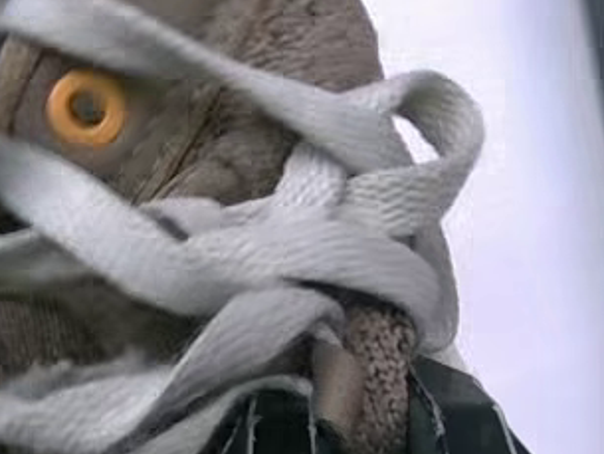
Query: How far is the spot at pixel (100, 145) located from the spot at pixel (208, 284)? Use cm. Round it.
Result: About 2 cm.
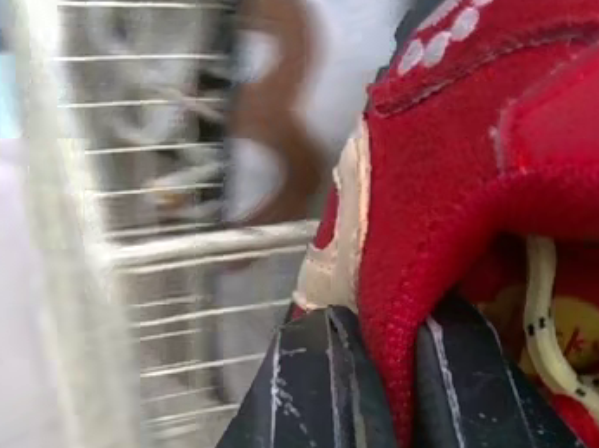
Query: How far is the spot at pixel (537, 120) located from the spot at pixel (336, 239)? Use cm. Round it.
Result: About 3 cm.
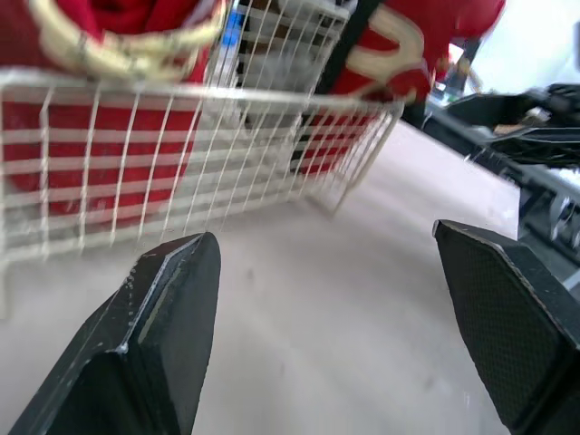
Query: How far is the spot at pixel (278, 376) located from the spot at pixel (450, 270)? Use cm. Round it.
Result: About 10 cm.
